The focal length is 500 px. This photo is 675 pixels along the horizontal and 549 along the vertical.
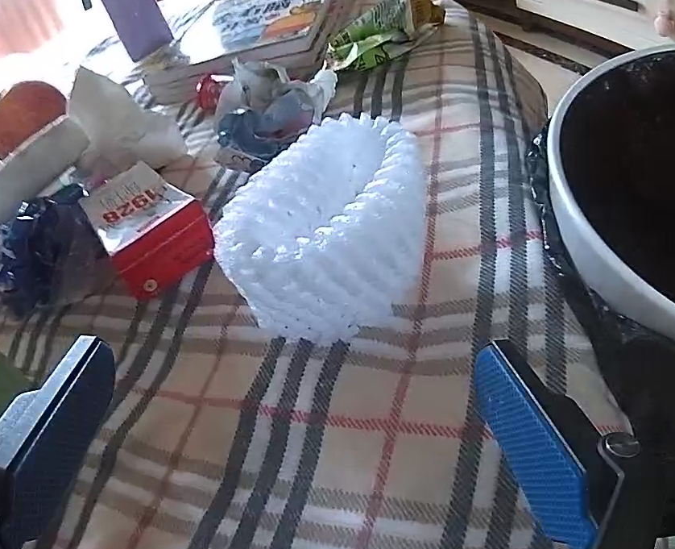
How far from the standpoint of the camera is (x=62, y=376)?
0.294ft

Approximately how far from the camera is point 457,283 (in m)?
0.189

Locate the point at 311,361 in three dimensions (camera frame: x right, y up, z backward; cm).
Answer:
(-0.9, -3.2, -18.2)

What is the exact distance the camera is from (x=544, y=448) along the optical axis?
83mm

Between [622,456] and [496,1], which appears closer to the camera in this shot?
[622,456]

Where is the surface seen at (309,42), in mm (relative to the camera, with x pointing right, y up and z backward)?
(-19, 175, -347)

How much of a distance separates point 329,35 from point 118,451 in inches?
13.48

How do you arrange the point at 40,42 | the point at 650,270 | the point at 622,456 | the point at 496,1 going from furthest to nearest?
the point at 40,42 → the point at 496,1 → the point at 650,270 → the point at 622,456

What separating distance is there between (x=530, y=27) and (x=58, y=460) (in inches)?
61.45

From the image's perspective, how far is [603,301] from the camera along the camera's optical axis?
0.479 feet

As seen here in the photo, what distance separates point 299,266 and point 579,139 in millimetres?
145

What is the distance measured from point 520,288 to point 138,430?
0.156 meters

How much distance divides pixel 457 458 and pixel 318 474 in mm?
45

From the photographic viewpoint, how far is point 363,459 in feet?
0.504

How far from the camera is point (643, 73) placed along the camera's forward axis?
21.4cm

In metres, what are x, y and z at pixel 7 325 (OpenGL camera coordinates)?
(-0.192, -0.036, -0.246)

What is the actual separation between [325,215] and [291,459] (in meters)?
0.085

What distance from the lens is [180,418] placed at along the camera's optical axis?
0.601ft

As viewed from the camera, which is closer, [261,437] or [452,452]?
[452,452]

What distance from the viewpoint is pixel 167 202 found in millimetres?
224

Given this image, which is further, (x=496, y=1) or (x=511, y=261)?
(x=496, y=1)

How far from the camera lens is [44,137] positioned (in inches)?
9.36

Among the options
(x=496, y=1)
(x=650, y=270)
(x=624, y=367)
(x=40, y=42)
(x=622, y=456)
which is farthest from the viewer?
(x=40, y=42)
